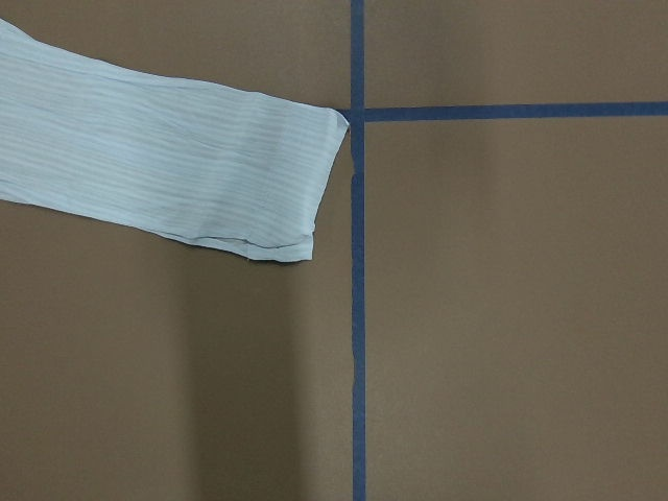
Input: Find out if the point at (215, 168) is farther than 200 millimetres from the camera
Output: yes
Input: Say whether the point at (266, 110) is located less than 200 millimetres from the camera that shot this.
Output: no
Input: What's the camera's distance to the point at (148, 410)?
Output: 378 millimetres
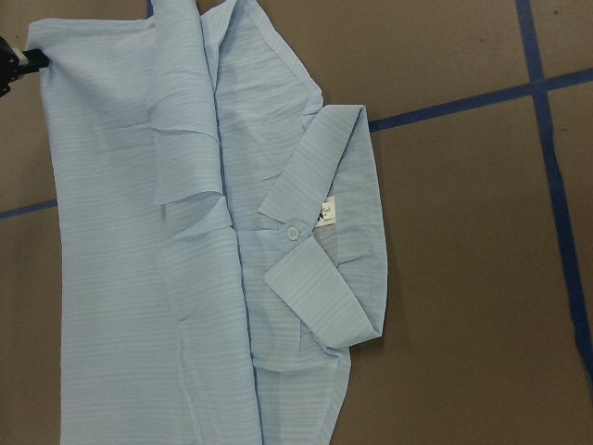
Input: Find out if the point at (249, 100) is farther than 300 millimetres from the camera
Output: yes
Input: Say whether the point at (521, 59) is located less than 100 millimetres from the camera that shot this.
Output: no
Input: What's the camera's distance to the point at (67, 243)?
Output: 528 millimetres
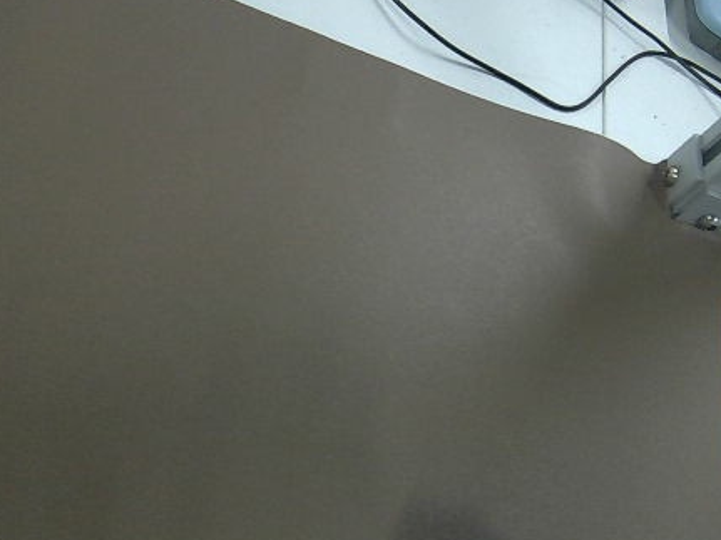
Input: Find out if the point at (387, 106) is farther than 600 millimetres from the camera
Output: no
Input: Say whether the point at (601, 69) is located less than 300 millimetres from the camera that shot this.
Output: no
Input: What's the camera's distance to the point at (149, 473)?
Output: 220 millimetres
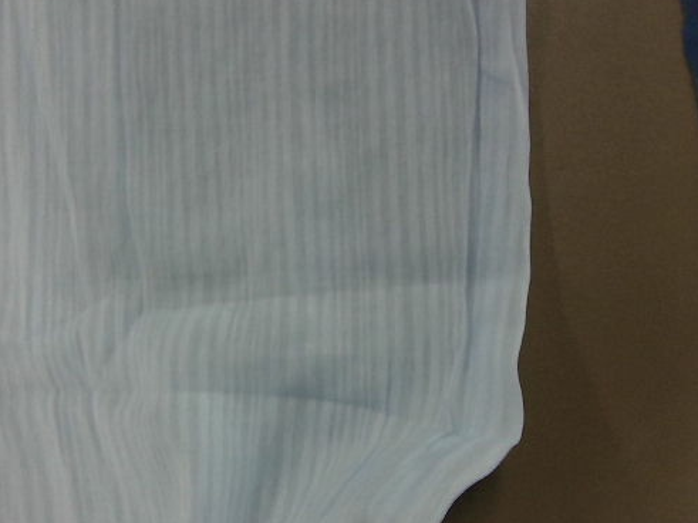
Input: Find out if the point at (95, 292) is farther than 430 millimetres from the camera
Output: no
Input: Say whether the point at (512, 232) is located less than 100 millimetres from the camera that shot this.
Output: no
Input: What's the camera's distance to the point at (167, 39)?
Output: 213 millimetres
